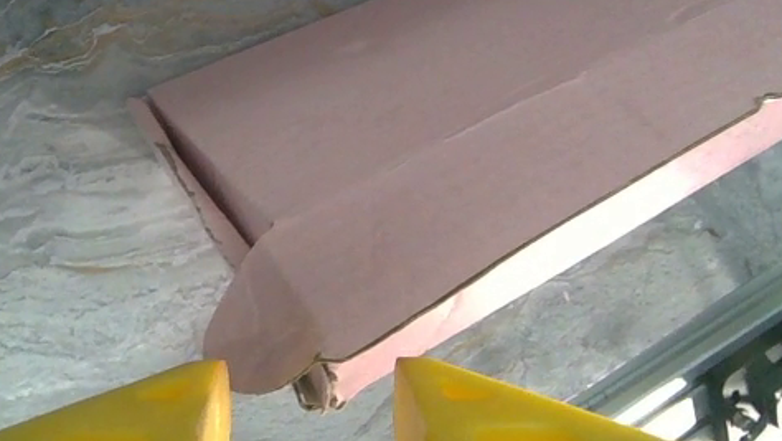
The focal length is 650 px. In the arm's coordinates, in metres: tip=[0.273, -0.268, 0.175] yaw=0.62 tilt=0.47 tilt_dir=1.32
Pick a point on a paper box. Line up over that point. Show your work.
Paper box: at (396, 165)
Where the gripper would land: (275, 350)
Error right in the picture ≈ 0.035 m
Error up in the picture ≈ 0.025 m
Picture right, in the arm's axes = (cos(yaw), sin(yaw)) = (cos(0.62), sin(0.62)) = (0.814, 0.581)
Picture up, in the arm's axes = (-sin(yaw), cos(yaw)) = (-0.581, 0.814)
Move = error right × picture right + error up × picture up = 0.035 × (0.814, 0.581) + 0.025 × (-0.581, 0.814) = (0.014, 0.041) m
Target = tip + move = (0.273, -0.268) + (0.014, 0.041) = (0.287, -0.227) m
Length of the move = √(0.014² + 0.041²) = 0.043 m
Lined up before the move (within 0.02 m)? 0.043 ≥ 0.02, so no
